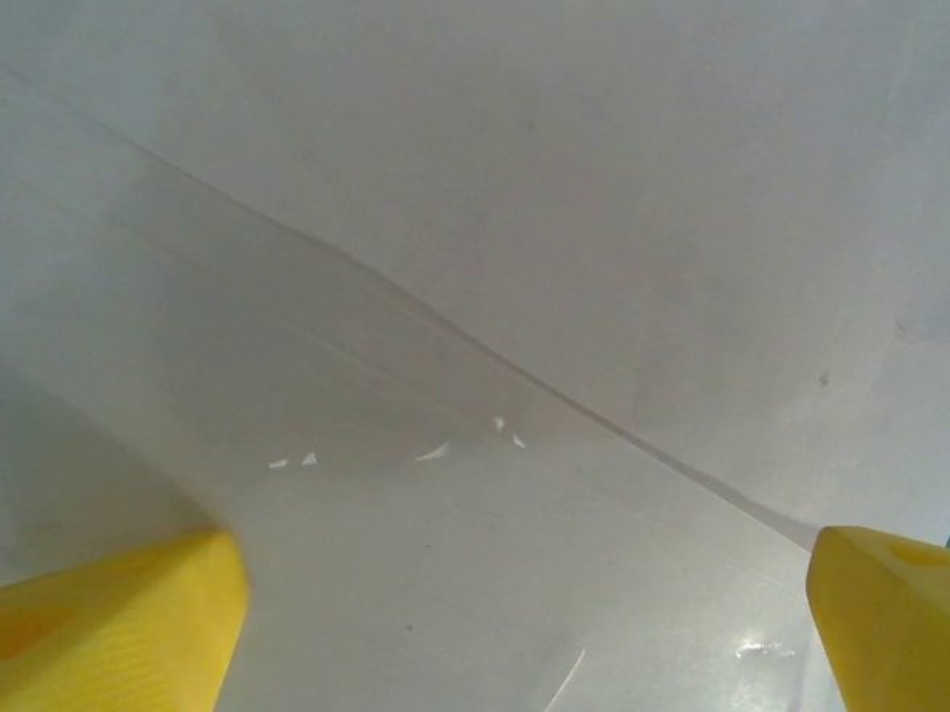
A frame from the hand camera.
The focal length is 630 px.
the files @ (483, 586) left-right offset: left: 0.3 inches
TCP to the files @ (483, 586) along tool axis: 0.3 inches
